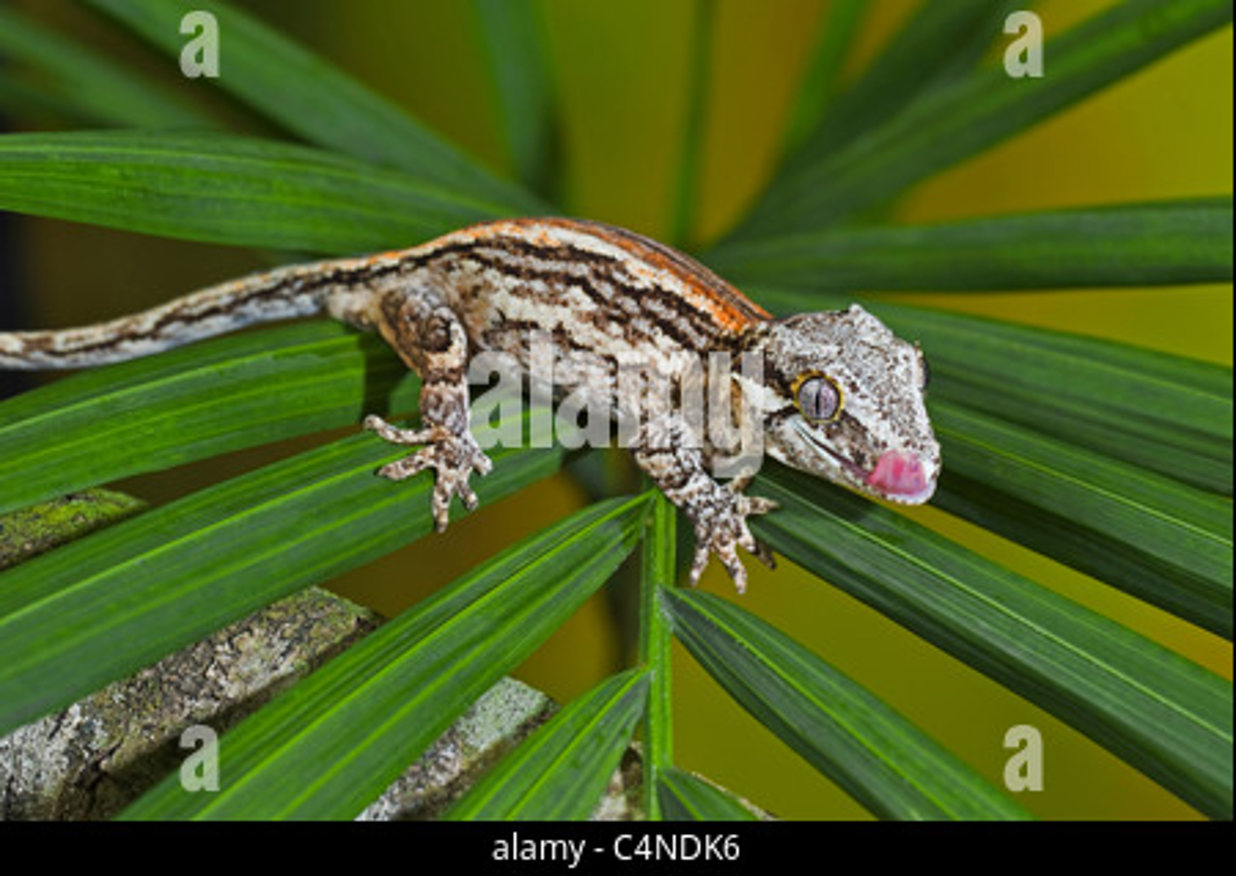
1. depth of the leaf blade located at column 402, row 679
227 mm
2. Do you know how wide the leaf blade located at column 402, row 679 is?
15 mm
